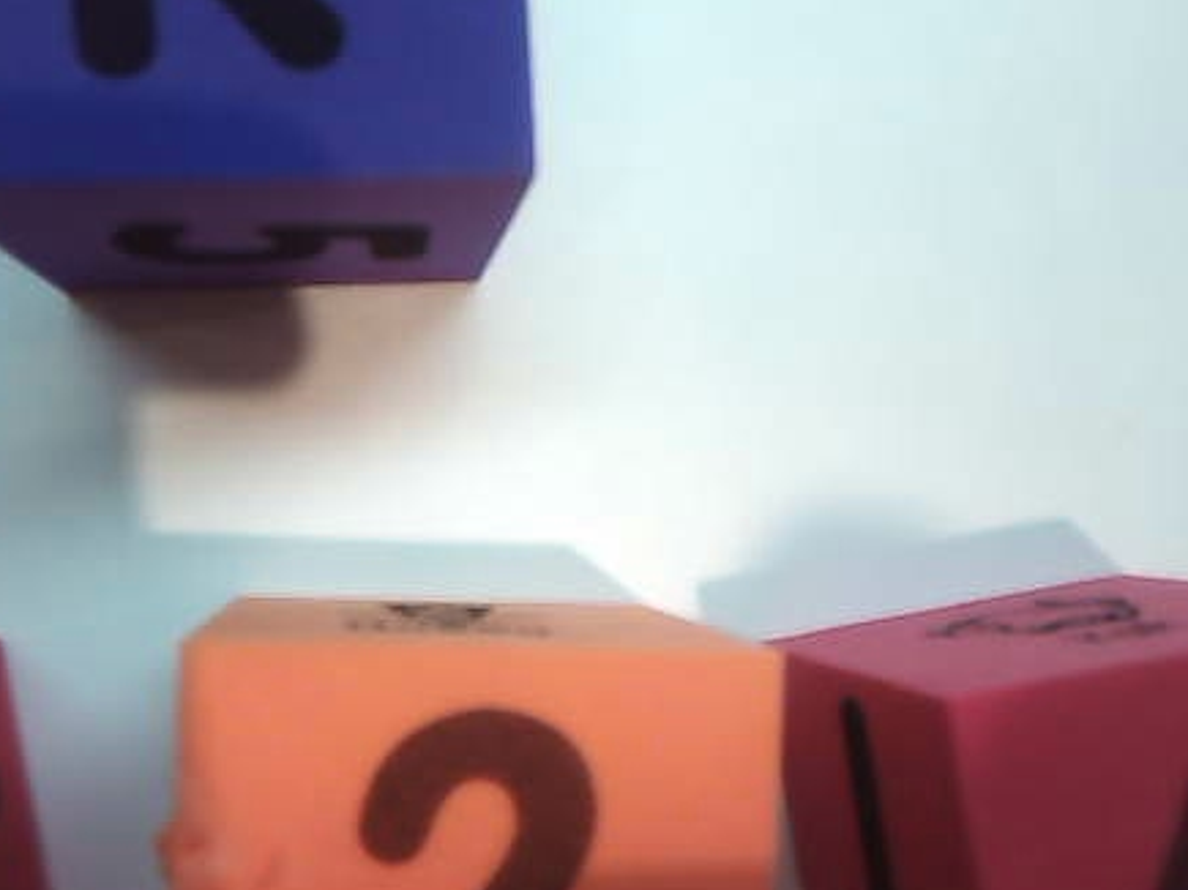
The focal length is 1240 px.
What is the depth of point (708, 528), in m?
0.158
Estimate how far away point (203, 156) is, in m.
0.102
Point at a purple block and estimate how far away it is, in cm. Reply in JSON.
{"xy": [219, 47], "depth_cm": 10.2}
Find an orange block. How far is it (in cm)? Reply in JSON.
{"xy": [473, 842], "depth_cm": 10.3}
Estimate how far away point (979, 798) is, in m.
0.109
